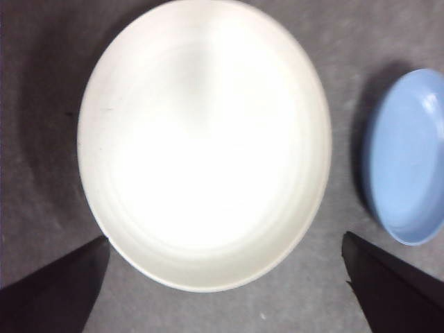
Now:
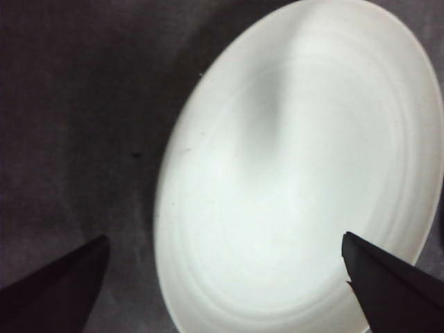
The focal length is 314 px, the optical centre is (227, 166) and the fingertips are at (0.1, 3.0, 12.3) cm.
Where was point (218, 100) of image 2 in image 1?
[131, 73]
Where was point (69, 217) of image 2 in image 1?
[20, 157]
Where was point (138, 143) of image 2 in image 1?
[70, 105]
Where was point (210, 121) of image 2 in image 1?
[127, 89]
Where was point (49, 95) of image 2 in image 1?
[3, 70]
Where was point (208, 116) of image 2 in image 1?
[123, 84]
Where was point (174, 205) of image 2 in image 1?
[102, 150]
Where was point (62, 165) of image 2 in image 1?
[13, 119]
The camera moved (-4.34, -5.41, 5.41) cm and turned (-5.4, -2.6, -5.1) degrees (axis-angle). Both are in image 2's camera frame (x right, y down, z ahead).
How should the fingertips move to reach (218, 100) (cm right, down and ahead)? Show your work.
Match in image 1: (131, 73)
Lens distortion: small
With the camera's turn undone = (131, 73) rotated by (5.4, 2.6, 5.1) degrees = (153, 33)
Shift in y = 33 - 100 = -67 px
Pixels from centre = 33 - 166 = -133 px
Depth = (focal length * move down - pixels from centre * move ahead) / shift = (314 * (-5.41) - (-133) * 5.41) / (-67) = (-1698.74 - (-719.53)) / (-67) = -979.21 / (-67) = 14.6 cm
Right of the camera = (x - centre x) * depth / focal length = (218 - 227) * 14.6 / 314 = -0.4 cm
Down from the camera = (y - centre y) * depth / focal length = (100 - 166) * 14.6 / 314 = -3.1 cm
Offset = (right, down, depth) - fingertips = (-0.4, -3.1, 14.6) - (0.1, 3.0, 12.3) = (-0.5, -6.1, 2.3) cm
If I closed now, would that point be between the fingertips? no
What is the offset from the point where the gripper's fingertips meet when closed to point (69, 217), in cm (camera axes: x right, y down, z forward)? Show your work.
Match in image 1: (20, 157)
Lens distortion: small
With the camera's turn undone = (20, 157) rotated by (5.4, 2.6, 5.1) degrees = (41, 110)
Shift in y = 110 - 217 = -107 px
Pixels from centre = 110 - 166 = -56 px
Depth = (focal length * move down - pixels from centre * move ahead) / shift = (314 * (-5.41) - (-56) * 5.41) / (-107) = (-1698.74 - (-302.96)) / (-107) = -1395.78 / (-107) = 13.0 cm
Right of the camera = (x - centre x) * depth / focal length = (69 - 227) * 13.0 / 314 = -6.5 cm
Down from the camera = (y - centre y) * depth / focal length = (217 - 166) * 13.0 / 314 = 2.1 cm
Offset = (right, down, depth) - fingertips = (-6.5, 2.1, 13.0) - (0.1, 3.0, 12.3) = (-6.6, -0.9, 0.7) cm
If I closed now, would that point be between the fingertips? no
